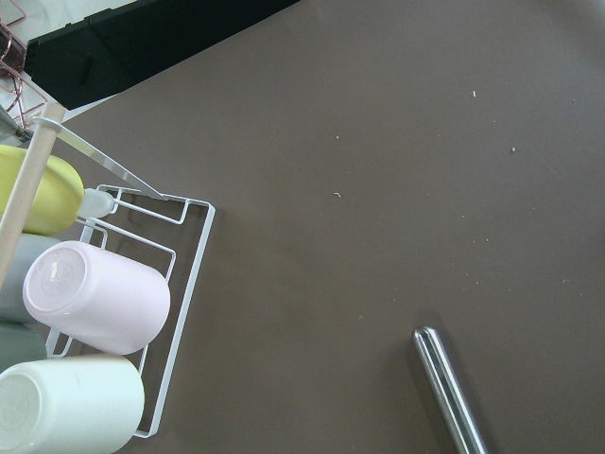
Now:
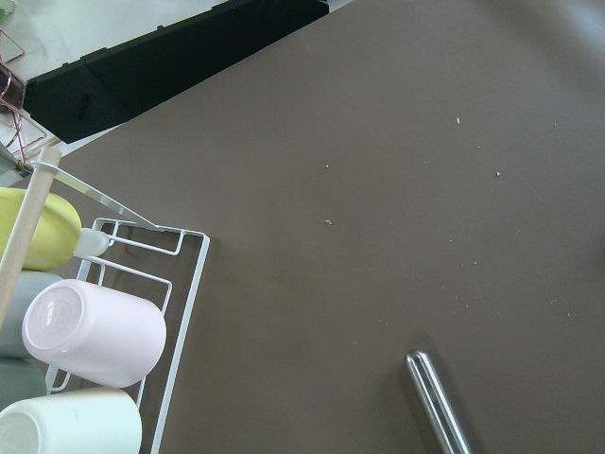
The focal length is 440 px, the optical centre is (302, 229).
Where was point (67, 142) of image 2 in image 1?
[69, 108]
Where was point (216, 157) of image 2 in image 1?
[222, 125]
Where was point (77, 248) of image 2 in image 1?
[79, 212]
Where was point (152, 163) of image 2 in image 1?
[157, 130]
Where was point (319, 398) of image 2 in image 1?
[323, 372]
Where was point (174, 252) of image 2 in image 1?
[178, 221]
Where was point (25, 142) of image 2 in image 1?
[26, 108]
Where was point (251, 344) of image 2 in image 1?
[256, 316]
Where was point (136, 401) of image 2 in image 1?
[138, 369]
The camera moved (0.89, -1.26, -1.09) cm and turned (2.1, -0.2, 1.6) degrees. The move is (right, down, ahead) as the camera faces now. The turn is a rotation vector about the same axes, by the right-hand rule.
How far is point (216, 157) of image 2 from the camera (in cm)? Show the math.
Match in image 1: (222, 125)
Lens distortion: small
Without the rotation = (222, 125) rotated by (-2.1, 0.2, -1.6) degrees = (222, 144)
Shift in y = 144 - 157 = -13 px
Pixels from centre = 144 - 229 = -85 px
Depth = (focal length × move down - pixels from centre × move ahead) / shift = (440 × (-1.26) - (-85) × (-1.09)) / (-13) = (-554.4 - 92.65) / (-13) = -647.05 / (-13) = 49.8 cm
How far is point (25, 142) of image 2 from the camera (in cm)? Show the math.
Match in image 1: (26, 108)
Lens distortion: small
Without the rotation = (26, 108) rotated by (-2.1, 0.2, -1.6) degrees = (28, 133)
Shift in y = 133 - 142 = -9 px, too small to triangulate
Estimated depth ≈ 65.2 cm
